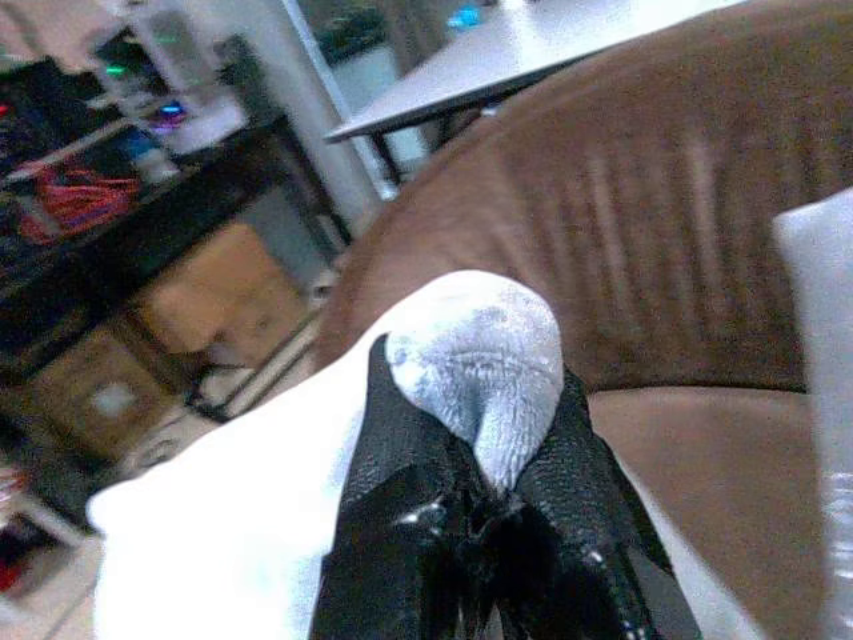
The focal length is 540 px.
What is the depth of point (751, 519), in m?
0.489
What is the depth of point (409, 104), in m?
0.925
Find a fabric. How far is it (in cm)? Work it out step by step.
Pixel: (627, 186)
Edge pixels: (401, 192), (827, 195)
Apparent size = sqrt((827 - 401)**2 + (195 - 192)**2) = 426 px
True size ~ 44.6 cm
Depth = focal length * true size / apparent size = 540 * 44.6 / 426 = 56.5 cm
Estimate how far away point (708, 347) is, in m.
0.602
